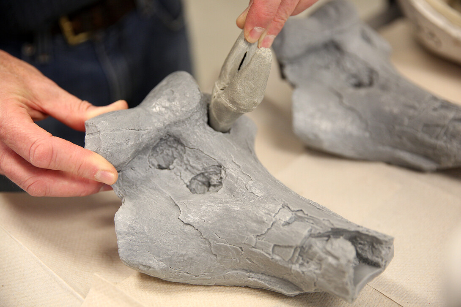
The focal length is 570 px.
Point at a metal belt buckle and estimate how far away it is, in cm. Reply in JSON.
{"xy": [70, 32], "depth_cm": 62.7}
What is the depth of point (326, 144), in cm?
60.9
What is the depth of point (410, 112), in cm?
59.0
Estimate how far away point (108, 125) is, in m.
0.467
